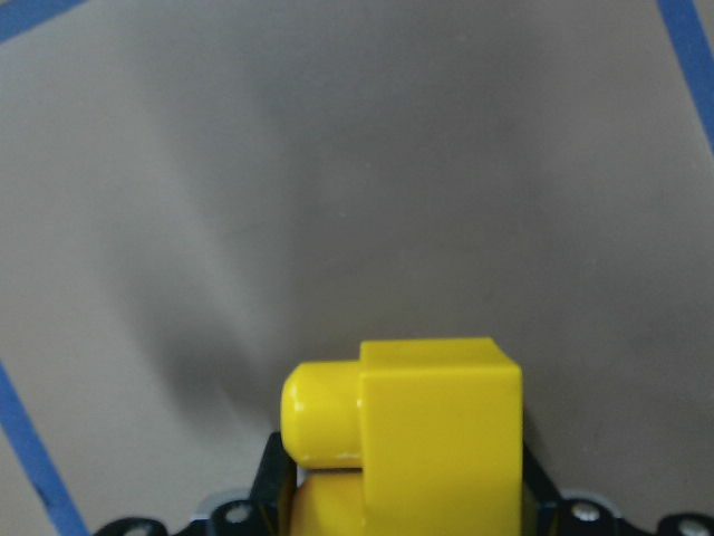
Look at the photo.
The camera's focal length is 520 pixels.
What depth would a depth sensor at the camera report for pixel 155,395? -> ~15.9 centimetres
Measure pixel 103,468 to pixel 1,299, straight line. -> ~6.0 centimetres
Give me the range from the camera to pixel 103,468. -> ~16.1 centimetres
